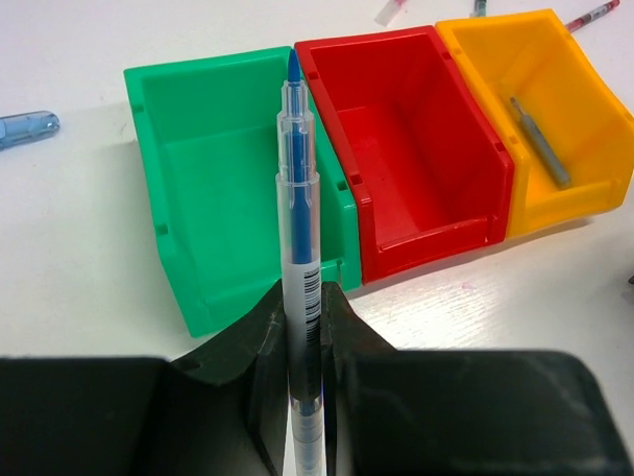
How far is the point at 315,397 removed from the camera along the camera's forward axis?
4.48 inches

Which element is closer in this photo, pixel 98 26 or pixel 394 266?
pixel 394 266

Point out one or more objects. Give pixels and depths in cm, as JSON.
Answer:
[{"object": "red bin", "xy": [430, 239], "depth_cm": 29.0}, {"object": "blue pen", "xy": [297, 196], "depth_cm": 9.2}, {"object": "yellow bin", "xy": [565, 201], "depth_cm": 31.5}, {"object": "grey pen", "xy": [539, 144], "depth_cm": 37.9}, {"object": "green bin", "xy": [238, 290], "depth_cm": 25.5}]

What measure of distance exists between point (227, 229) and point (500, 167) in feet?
0.676

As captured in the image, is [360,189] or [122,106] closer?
[360,189]

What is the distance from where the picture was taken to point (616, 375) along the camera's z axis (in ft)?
1.010

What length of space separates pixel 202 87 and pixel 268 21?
0.546 feet

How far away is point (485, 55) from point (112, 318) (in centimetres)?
38.2

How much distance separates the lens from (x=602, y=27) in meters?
0.473

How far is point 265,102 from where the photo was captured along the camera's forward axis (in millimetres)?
332

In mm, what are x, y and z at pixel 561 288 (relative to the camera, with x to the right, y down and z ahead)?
(204, 42, 333)

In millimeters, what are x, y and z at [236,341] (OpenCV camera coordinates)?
(-17, 22, 88)

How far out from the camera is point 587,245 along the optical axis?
1.154ft

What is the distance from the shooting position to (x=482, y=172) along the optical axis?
0.302 m

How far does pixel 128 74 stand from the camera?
272 mm

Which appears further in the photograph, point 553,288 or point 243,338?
point 553,288

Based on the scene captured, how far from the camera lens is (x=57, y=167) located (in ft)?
1.075

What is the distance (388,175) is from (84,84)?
28.1 centimetres
